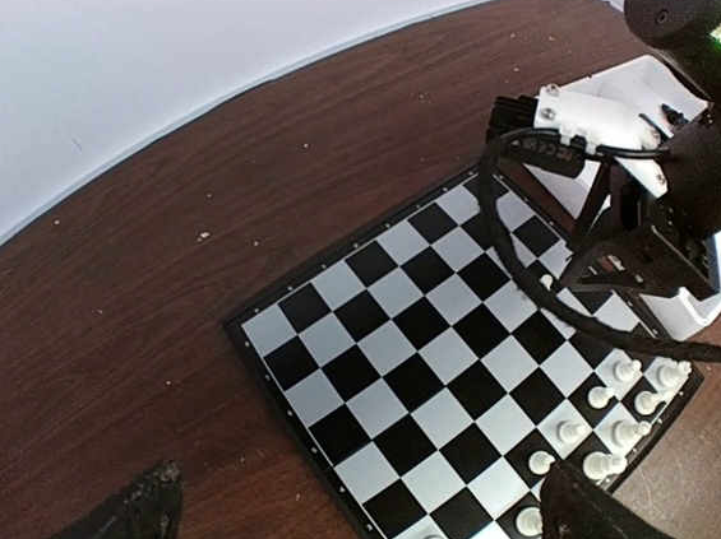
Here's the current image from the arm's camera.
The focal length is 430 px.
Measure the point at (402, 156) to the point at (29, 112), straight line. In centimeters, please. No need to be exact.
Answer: 42 centimetres
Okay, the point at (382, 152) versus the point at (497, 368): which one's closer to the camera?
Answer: the point at (497, 368)
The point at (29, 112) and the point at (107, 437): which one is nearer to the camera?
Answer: the point at (107, 437)
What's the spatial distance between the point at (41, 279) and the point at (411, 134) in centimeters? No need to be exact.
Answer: 43 centimetres
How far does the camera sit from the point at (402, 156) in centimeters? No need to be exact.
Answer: 41 centimetres
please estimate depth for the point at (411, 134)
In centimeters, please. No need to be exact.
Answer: 43 centimetres
